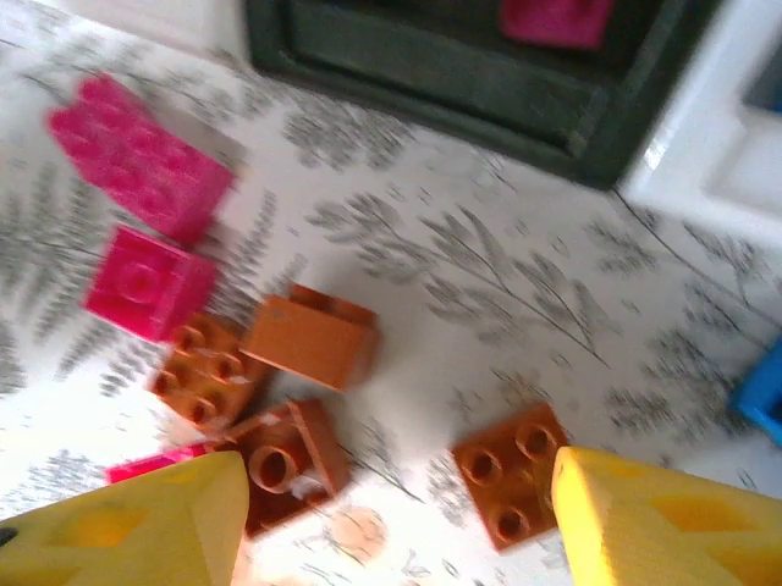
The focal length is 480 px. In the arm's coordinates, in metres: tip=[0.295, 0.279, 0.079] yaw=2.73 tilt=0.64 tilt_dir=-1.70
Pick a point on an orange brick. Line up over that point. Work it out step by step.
Orange brick: pixel (506, 460)
Going straight down, the gripper lands at: (439, 435)
Error right in the image ≈ 0.021 m
Error up in the image ≈ -0.004 m
Image right, in the arm's axes = (cos(yaw), sin(yaw)) = (cos(2.73), sin(2.73)) = (-0.916, 0.400)
Image up, in the arm's axes = (-sin(yaw), cos(yaw)) = (-0.400, -0.916)
Move = error right * image right + error up * image up = 0.021 * (-0.916, 0.400) + (-0.004) * (-0.400, -0.916) = (-0.018, 0.012) m
New position = tip + move = (0.295, 0.279) + (-0.018, 0.012) = (0.277, 0.291) m
Distance to move = sqrt((-0.018)^2 + 0.012^2) = 0.022 m
Lined up before the move (within 0.02 m)? 0.022 >= 0.02, so no
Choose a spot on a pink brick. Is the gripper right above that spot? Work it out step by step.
Pink brick: pixel (150, 283)
Going straight down, the gripper lands at: (439, 435)
Error right in the image ≈ -0.093 m
Error up in the image ≈ 0.050 m
Image right, in the arm's axes = (cos(yaw), sin(yaw)) = (cos(2.73), sin(2.73)) = (-0.916, 0.400)
Image up, in the arm's axes = (-sin(yaw), cos(yaw)) = (-0.400, -0.916)
Move = error right * image right + error up * image up = -0.093 * (-0.916, 0.400) + 0.050 * (-0.400, -0.916) = (0.065, -0.083) m
New position = tip + move = (0.295, 0.279) + (0.065, -0.083) = (0.360, 0.196) m
Distance to move = sqrt(0.065^2 + (-0.083)^2) = 0.105 m
Lined up (within 0.02 m)? 0.105 >= 0.02, so no
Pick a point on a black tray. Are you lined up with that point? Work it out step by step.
Black tray: pixel (433, 61)
Going straight down, the gripper lands at: (439, 435)
Error right in the image ≈ 0.007 m
Error up in the image ≈ 0.101 m
Image right, in the arm's axes = (cos(yaw), sin(yaw)) = (cos(2.73), sin(2.73)) = (-0.916, 0.400)
Image up, in the arm's axes = (-sin(yaw), cos(yaw)) = (-0.400, -0.916)
Move = error right * image right + error up * image up = 0.007 * (-0.916, 0.400) + 0.101 * (-0.400, -0.916) = (-0.047, -0.090) m
New position = tip + move = (0.295, 0.279) + (-0.047, -0.090) = (0.248, 0.189) m
Distance to move = sqrt((-0.047)^2 + (-0.090)^2) = 0.102 m
Lined up (within 0.02 m)? 0.102 >= 0.02, so no
